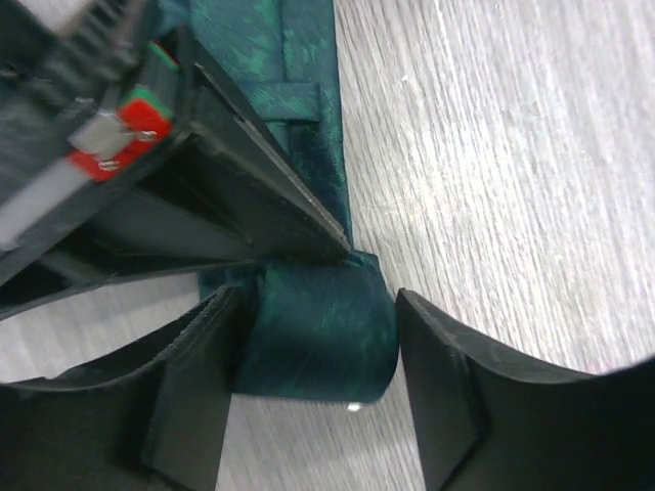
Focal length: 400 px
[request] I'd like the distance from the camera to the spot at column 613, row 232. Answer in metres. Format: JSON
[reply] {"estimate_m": 0.157}
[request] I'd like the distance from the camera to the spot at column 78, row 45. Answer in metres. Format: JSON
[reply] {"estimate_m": 0.076}
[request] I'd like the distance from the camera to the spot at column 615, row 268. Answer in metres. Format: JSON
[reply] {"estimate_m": 0.159}
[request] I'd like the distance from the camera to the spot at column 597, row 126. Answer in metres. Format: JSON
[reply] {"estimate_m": 0.153}
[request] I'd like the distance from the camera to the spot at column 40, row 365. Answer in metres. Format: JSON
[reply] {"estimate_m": 0.168}
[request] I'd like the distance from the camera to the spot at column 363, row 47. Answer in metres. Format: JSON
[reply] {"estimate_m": 0.151}
